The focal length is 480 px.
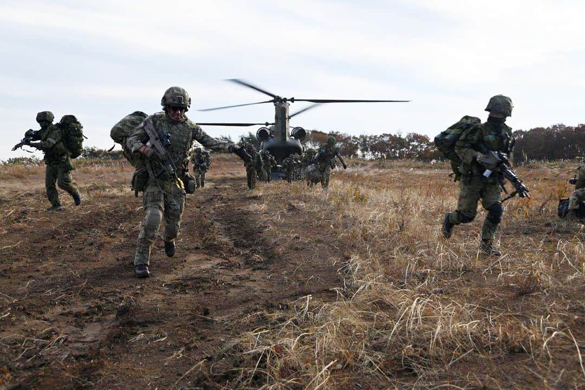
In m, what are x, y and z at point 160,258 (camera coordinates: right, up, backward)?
(-1.53, -0.73, -5.62)

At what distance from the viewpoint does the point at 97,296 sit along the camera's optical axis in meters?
4.14

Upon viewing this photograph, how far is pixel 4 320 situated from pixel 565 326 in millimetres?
3840

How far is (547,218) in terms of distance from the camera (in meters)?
7.56

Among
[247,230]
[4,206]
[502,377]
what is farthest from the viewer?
[4,206]

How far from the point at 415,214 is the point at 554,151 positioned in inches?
1008

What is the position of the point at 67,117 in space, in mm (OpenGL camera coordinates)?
(-4262, 1465, -9188)

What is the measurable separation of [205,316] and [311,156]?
1165cm

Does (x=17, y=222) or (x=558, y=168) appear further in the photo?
(x=558, y=168)

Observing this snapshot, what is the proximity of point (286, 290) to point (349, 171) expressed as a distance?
2082 centimetres

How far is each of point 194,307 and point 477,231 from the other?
4.51 m

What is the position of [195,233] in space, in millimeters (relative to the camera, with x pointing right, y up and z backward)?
(-1463, -575, -7281)

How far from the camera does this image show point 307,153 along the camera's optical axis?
595 inches

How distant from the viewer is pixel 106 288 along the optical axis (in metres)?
4.36

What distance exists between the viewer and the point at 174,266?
17.2 ft

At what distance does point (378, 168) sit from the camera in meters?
26.2

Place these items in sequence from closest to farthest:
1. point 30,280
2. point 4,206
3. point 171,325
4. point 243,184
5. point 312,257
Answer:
point 171,325, point 30,280, point 312,257, point 4,206, point 243,184

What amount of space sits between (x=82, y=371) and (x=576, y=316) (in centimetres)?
316

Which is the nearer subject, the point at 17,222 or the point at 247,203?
the point at 17,222

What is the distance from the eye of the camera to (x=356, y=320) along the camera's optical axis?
3.17 meters

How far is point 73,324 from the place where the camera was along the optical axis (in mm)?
3520

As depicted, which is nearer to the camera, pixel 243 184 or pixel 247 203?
pixel 247 203

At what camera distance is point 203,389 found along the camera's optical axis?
256 cm
